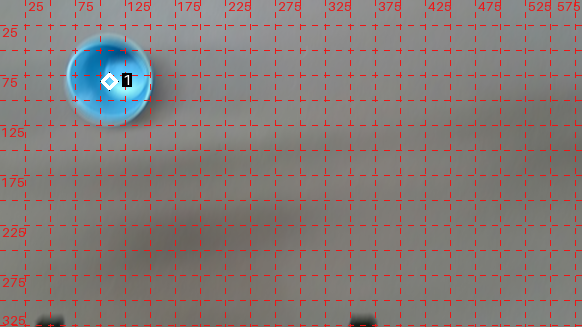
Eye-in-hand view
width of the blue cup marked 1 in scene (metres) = 0.09
